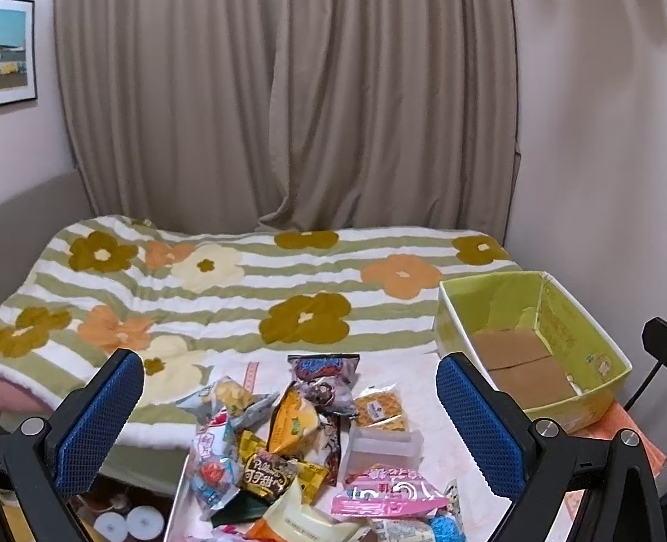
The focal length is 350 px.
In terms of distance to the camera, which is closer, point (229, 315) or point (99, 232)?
point (229, 315)

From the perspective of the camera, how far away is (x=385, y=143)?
4.914 ft

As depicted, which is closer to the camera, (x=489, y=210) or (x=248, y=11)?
(x=248, y=11)

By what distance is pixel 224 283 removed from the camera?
46.75 inches

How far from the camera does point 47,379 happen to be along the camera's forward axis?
599 mm

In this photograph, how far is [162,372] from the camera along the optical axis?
75.9cm

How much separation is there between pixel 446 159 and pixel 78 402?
172.4cm

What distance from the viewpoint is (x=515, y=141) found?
144.5 centimetres

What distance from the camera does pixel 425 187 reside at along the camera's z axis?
1.651 m

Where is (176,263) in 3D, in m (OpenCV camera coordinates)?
(-0.616, -0.024, 1.271)

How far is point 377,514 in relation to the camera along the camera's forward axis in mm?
299

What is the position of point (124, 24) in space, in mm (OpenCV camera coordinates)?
(-947, -1163, 1106)

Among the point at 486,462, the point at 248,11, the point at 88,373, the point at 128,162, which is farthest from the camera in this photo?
the point at 128,162

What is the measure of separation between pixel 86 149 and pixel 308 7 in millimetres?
1273

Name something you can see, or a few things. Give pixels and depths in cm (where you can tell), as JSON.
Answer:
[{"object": "pink packet", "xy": [382, 496], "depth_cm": 31.4}, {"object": "dark chocolate packet", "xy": [270, 473], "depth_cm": 37.5}, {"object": "clear plastic tub", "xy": [382, 445]}, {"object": "white table", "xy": [433, 445], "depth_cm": 45.0}]

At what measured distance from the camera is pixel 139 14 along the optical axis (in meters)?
1.094

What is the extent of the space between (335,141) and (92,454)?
1.525 m

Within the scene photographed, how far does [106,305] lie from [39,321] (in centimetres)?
24.1
